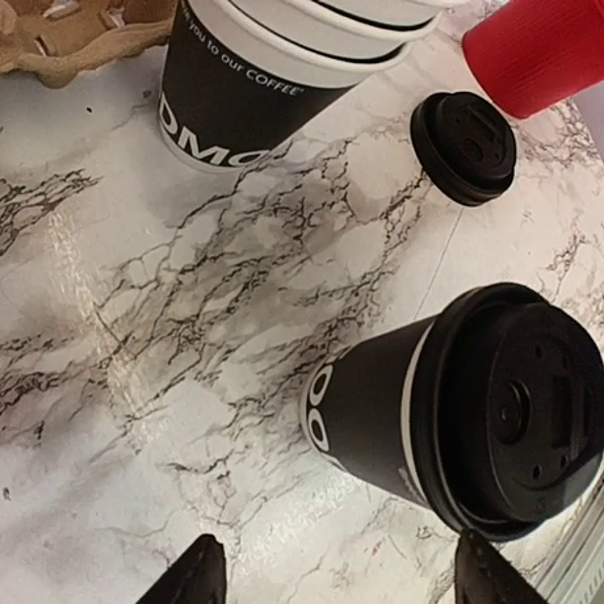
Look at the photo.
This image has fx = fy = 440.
To slide the red cup toward the centre of the photo, which side of it should you push on, right or left? right
Coming at the black lid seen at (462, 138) from the side opposite the gripper: is that from the right or left in the image? right
If the photo were rotated a quarter turn clockwise, would the black lid end up nearer the top or bottom? bottom
If the red cup had to be moved to sit on the centre marker, should it go right or left? left
